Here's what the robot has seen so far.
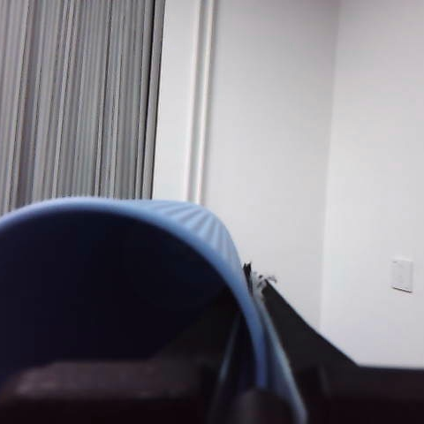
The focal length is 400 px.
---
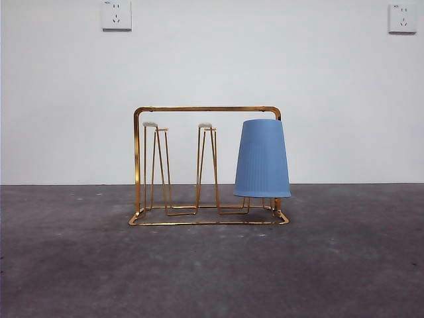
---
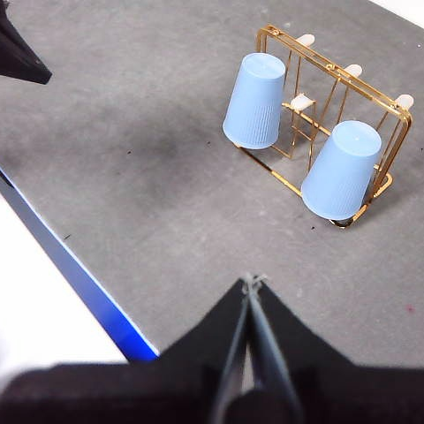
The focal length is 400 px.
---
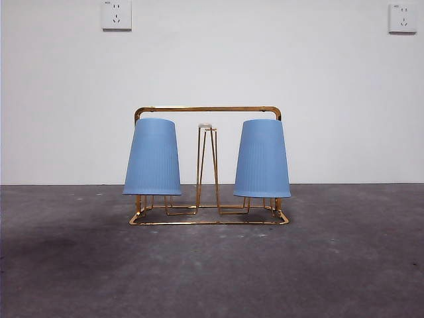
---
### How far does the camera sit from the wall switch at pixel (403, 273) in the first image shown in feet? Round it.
4 feet

